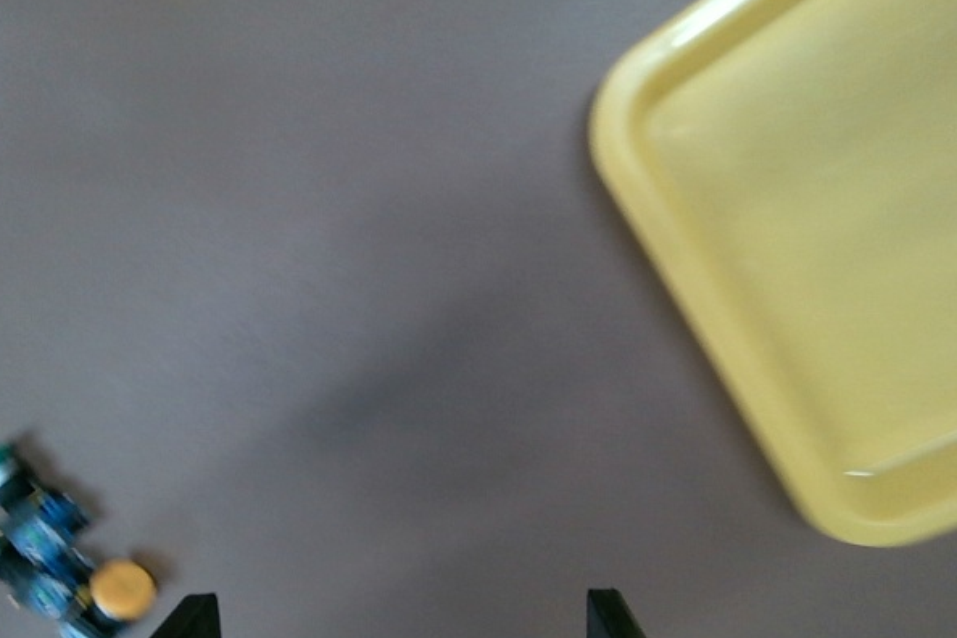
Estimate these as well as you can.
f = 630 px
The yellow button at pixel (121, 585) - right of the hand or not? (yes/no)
No
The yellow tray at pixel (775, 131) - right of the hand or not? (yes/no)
Yes
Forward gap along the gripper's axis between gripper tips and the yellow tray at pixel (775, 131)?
124 millimeters
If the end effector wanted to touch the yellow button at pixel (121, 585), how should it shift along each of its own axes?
Left 203 millimeters, down 110 millimeters, forward 241 millimeters
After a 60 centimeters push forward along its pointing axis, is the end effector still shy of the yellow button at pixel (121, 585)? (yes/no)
No
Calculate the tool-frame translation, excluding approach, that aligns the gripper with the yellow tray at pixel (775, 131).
Right 157 millimeters, up 153 millimeters
